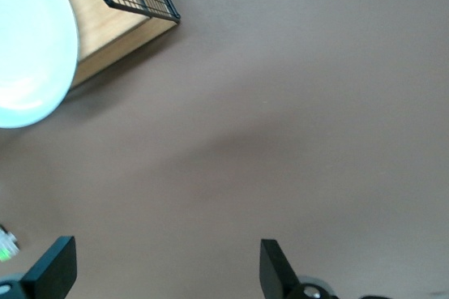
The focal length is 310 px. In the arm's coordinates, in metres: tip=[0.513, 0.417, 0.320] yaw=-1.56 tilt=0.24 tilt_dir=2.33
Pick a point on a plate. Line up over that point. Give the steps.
Plate: at (5, 32)
Where the gripper would land: (220, 111)
Offset right in the image ≈ -0.205 m
Offset up in the image ≈ 0.114 m
Image right, in the arm's axes = (cos(yaw), sin(yaw)) = (cos(-1.56), sin(-1.56)) = (0.011, -1.000)
Image up, in the arm's axes = (-sin(yaw), cos(yaw)) = (1.000, 0.011)
Move = offset right × image right + offset up × image up = -0.205 × (0.011, -1.000) + 0.114 × (1.000, 0.011) = (0.112, 0.206) m
New position = tip + move = (0.513, 0.417) + (0.112, 0.206) = (0.625, 0.623) m
Length of the move = √(0.112² + 0.206²) = 0.234 m
Lined up already (within 0.02 m)? 0.234 ≥ 0.02, so no
